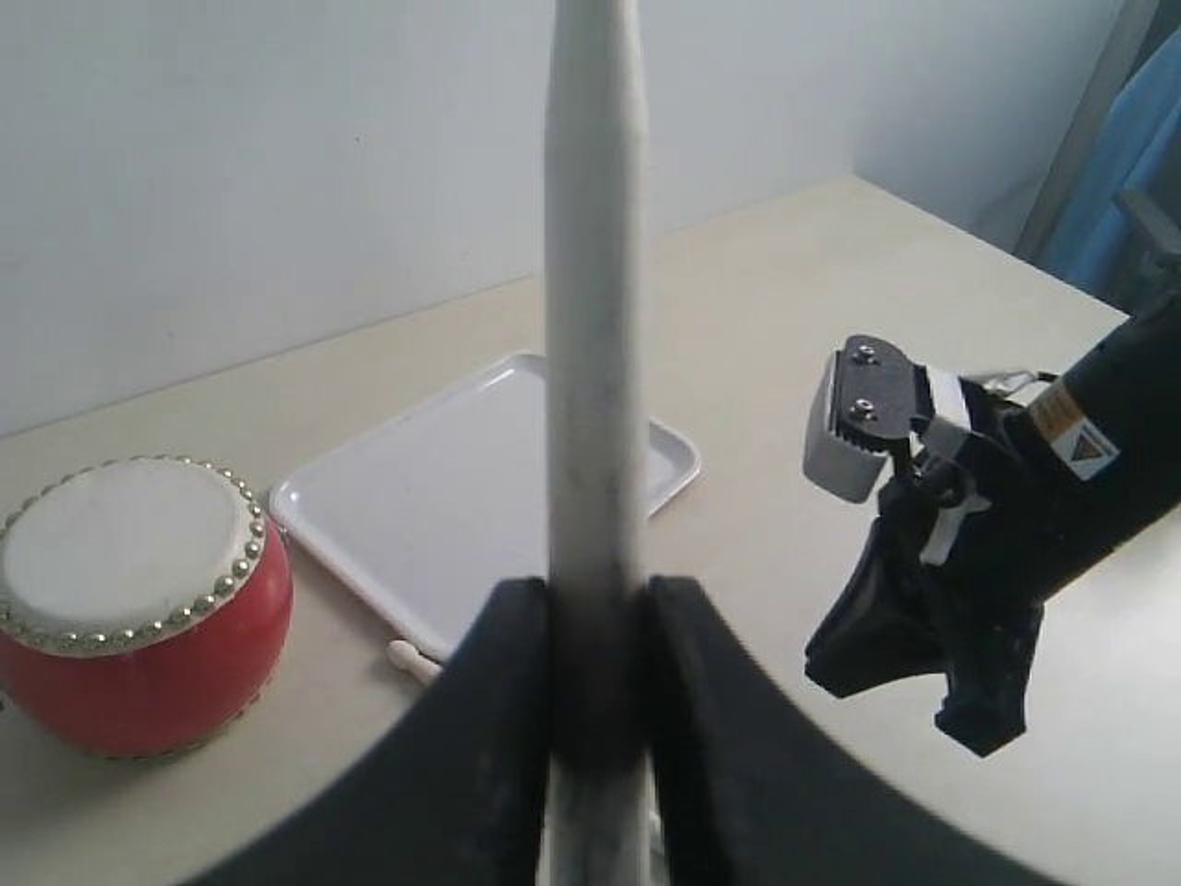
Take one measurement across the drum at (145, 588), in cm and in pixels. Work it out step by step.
Real size ≈ 14.4 cm
Endpoints: (145, 458), (145, 754)
Size in the image = 754 - 458 = 296 px
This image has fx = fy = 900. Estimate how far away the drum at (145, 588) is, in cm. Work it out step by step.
Distance from the camera = focal length × real size / size in the image = 900 × 14.4 / 296 = 43.8 cm
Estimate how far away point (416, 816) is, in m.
0.07
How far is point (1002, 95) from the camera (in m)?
1.22
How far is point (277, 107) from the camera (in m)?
0.62
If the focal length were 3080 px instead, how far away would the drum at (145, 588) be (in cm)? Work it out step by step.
Distance from the camera = focal length × real size / size in the image = 3080 × 14.4 / 296 = 149.8 cm
